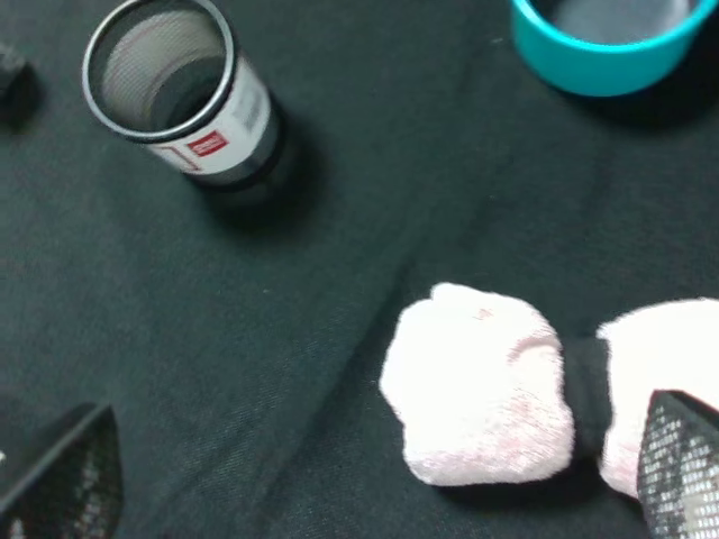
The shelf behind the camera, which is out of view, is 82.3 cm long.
Determine the distance from the pink towel at [478, 387] to the spot at [647, 155].
Looks like 19.1 centimetres.
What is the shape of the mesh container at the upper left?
The mesh container is cylindrical with a round open top.
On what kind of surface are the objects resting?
The objects are resting on a dark, slightly creased cloth.
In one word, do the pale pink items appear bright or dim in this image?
Bright
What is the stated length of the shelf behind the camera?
82.3 cm
